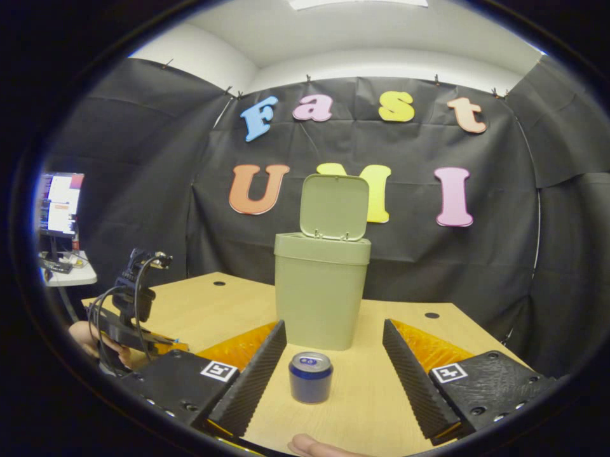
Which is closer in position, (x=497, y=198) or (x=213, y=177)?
(x=497, y=198)

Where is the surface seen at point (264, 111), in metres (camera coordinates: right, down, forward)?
(-0.285, -0.818, 1.047)

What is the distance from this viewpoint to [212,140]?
1.089 metres

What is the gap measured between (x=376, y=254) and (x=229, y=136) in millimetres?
1147

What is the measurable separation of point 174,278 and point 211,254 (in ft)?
0.958

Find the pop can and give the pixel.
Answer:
(311,377)

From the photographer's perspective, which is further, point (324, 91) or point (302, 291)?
point (324, 91)

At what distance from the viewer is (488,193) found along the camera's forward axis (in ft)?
1.966

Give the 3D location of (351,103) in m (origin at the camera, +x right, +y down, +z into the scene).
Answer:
(0.219, -0.800, 0.909)

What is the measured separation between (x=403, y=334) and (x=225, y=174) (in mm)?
1155

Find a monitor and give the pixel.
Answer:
(60, 203)

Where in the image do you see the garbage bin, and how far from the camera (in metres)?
[321,292], 0.395 metres

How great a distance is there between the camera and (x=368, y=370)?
31.4 centimetres

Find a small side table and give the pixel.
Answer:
(70, 276)

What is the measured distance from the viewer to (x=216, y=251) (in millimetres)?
1038

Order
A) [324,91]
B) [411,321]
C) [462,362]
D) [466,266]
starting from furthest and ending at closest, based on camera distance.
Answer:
1. [324,91]
2. [466,266]
3. [411,321]
4. [462,362]

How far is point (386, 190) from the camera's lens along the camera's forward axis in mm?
827

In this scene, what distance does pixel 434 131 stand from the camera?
730 mm

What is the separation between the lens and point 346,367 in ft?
1.096

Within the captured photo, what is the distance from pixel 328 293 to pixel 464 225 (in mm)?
680

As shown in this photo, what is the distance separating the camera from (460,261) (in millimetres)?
661

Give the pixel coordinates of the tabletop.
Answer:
[374, 393]
